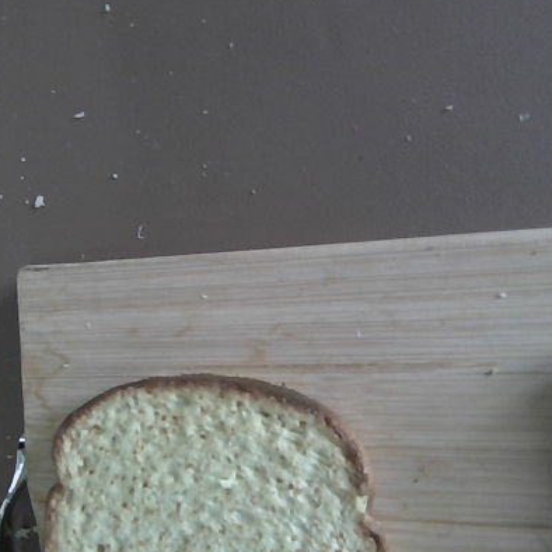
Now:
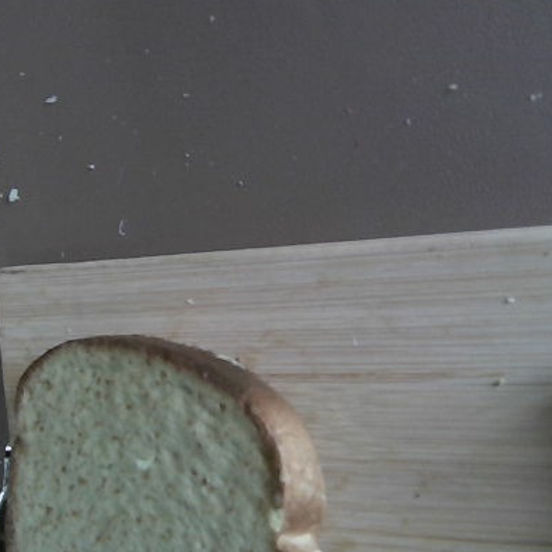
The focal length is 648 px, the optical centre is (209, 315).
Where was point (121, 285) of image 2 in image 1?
[139, 281]
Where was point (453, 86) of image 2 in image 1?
[449, 107]
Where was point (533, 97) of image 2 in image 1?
[521, 117]
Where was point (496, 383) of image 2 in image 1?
[489, 372]
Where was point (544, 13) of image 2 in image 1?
[528, 45]
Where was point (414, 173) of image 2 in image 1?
[412, 184]
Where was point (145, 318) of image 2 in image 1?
[161, 312]
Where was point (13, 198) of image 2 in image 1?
[38, 204]
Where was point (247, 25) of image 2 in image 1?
[262, 51]
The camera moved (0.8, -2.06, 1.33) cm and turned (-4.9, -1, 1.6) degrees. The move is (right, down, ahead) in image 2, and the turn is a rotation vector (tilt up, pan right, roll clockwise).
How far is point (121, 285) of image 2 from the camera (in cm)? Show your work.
In image 1: (139, 281)
Lens distortion: small
Corrected for the turn = (139, 281) rotated by (4.9, 1, -1.6) degrees = (148, 227)
Shift in y = 227 − 285 = -58 px
Pixels from centre = 227 − 315 = -88 px
Depth = (focal length × move down − pixels from centre × move ahead) ÷ shift = (648 × (-2.06) − (-88) × 1.33) ÷ (-58) = (-1334.88 − (-117.04)) ÷ (-58) = -1217.84 ÷ (-58) = 21.0 cm
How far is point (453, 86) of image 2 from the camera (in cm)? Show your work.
In image 1: (449, 107)
Lens distortion: small
Corrected for the turn = (449, 107) rotated by (4.9, 1, -1.6) degrees = (463, 35)
Shift in y = 35 − 86 = -51 px
Pixels from centre = 35 − 315 = -280 px
Depth = (focal length × move down − pixels from centre × move ahead) ÷ shift = (648 × (-2.06) − (-280) × 1.33) ÷ (-51) = (-1334.88 − (-372.4)) ÷ (-51) = -962.48 ÷ (-51) = 18.9 cm
